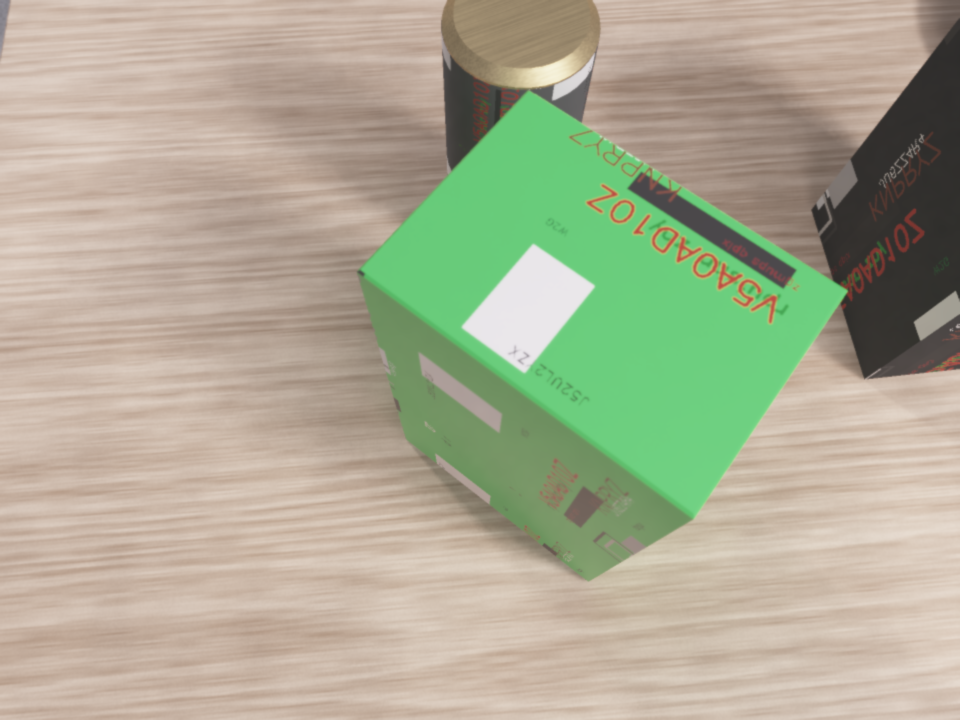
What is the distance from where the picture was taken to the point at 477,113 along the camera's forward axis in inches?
10.35

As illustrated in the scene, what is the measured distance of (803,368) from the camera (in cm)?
35.2

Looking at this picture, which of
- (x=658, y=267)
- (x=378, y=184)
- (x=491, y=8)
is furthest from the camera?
(x=378, y=184)

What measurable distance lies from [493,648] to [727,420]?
174mm

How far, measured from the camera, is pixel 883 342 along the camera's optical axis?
33.1 centimetres

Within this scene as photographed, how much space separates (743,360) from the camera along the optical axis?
0.181 m

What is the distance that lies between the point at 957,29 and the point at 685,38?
17.3cm

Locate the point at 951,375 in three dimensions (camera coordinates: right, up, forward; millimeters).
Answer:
(216, -7, 351)

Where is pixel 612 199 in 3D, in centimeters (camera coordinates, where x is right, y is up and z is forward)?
(3.4, 4.1, 19.6)

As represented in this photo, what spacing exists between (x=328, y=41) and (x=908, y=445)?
35.2cm

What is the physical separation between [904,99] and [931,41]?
0.164 metres

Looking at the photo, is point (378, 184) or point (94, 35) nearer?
point (378, 184)

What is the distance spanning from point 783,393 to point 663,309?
0.189 meters

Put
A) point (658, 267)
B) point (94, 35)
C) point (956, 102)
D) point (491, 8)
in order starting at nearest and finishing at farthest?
point (658, 267) → point (491, 8) → point (956, 102) → point (94, 35)

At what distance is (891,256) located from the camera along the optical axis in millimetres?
319

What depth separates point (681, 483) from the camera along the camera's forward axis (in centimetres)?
17.0

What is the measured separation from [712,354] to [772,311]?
19mm

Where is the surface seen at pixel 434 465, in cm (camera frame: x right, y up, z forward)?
(-2.0, -4.6, 33.3)

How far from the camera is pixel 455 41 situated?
0.248 metres

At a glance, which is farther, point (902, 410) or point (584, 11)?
point (902, 410)

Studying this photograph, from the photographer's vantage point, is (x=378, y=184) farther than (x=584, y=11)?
Yes

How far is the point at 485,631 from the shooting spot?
0.309 metres

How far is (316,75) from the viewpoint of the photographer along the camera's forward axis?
1.336ft
